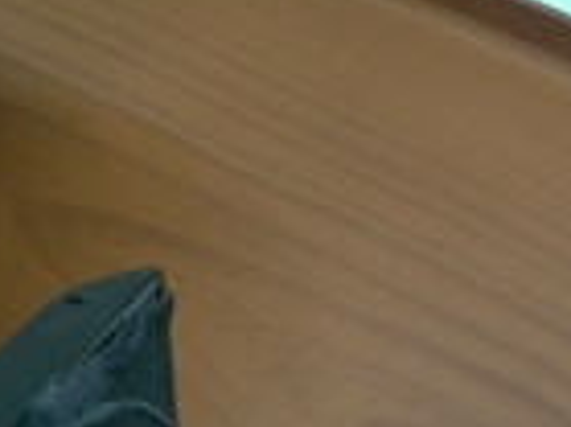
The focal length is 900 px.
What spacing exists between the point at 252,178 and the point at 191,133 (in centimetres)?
2.3

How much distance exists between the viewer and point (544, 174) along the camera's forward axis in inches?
8.17

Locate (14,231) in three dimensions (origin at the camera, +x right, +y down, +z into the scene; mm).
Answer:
(-61, 5, 218)

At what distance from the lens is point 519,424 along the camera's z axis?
0.555 ft

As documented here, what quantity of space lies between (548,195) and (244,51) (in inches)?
3.65

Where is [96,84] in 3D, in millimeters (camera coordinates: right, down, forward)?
(-48, -33, 246)

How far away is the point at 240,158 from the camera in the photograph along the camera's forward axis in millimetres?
223

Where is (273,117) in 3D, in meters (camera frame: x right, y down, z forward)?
(-0.002, -0.024, 0.231)

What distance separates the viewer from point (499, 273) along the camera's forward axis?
19.2cm

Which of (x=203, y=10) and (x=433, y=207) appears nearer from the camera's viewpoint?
(x=433, y=207)

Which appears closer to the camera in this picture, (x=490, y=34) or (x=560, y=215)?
(x=560, y=215)

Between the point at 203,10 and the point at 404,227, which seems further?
the point at 203,10

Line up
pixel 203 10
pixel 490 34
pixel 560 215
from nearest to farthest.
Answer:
pixel 560 215, pixel 490 34, pixel 203 10

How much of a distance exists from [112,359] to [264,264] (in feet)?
0.383

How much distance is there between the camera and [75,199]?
0.728ft

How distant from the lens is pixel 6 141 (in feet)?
0.777

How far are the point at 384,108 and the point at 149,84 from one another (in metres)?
0.062

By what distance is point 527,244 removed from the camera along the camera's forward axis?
0.643 feet

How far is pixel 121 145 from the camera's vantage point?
23.1 cm

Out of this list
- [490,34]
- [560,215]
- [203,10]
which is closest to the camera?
[560,215]

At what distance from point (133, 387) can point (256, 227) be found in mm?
120

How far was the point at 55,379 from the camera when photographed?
7.7 centimetres

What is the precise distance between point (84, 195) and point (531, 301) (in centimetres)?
10.8
